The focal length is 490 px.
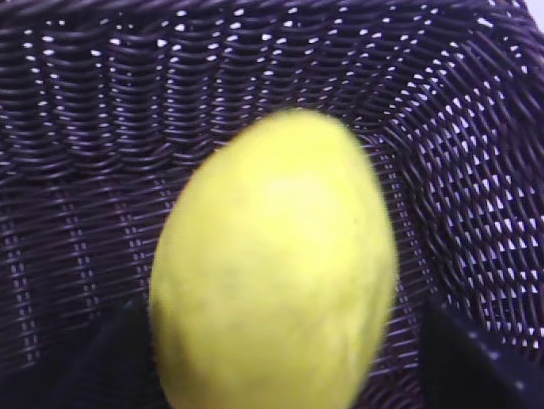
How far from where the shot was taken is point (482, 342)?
0.10 m

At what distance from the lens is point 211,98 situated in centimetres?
22.8

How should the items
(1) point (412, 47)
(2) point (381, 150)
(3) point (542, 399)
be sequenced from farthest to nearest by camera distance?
1. (2) point (381, 150)
2. (1) point (412, 47)
3. (3) point (542, 399)

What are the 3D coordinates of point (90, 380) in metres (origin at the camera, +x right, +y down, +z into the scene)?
(-0.032, 0.031, 0.087)

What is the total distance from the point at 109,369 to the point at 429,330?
0.226 feet

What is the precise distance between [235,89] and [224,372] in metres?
0.15

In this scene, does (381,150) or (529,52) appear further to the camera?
(381,150)

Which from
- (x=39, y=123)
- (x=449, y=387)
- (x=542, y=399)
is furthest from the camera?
(x=39, y=123)

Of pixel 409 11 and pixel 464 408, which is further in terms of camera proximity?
pixel 409 11

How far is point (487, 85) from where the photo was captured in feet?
0.84

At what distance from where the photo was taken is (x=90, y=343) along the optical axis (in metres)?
0.09

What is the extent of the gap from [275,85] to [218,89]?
31 mm

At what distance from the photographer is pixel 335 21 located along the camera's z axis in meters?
0.22

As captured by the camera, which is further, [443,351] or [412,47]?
[412,47]

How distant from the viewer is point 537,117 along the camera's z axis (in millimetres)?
235

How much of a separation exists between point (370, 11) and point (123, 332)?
18.1 centimetres

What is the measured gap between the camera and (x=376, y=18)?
0.742ft

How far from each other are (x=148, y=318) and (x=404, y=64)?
20.2 cm

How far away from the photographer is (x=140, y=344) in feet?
0.37

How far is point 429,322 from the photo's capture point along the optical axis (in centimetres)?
11.2

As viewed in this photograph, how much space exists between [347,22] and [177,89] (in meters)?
0.08

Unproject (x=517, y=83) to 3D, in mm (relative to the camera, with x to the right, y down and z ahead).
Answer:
(121, -59, 243)

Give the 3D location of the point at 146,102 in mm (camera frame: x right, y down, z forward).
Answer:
(-55, -44, 215)
